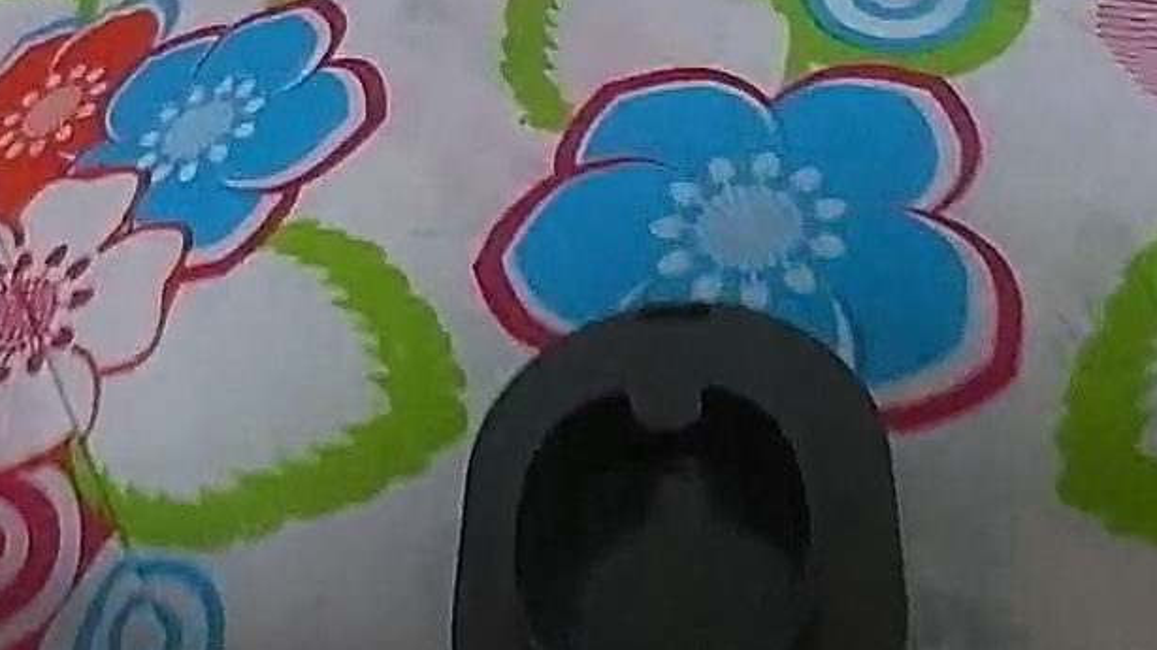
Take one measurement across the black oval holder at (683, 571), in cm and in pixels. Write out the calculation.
Physical size ≈ 5.4 cm
Edge pixels: (456, 576), (903, 576)
Size in the image = 903 - 456 = 447 px
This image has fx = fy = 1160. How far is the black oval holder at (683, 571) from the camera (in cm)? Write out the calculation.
Distance = focal length · physical size / size in the image = 1160 · 5.4 / 447 = 14.0 cm
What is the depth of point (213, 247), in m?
0.19
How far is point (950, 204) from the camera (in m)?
0.18
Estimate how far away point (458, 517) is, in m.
0.15
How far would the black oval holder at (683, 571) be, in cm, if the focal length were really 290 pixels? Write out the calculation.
Distance = focal length · physical size / size in the image = 290 · 5.4 / 447 = 3.5 cm
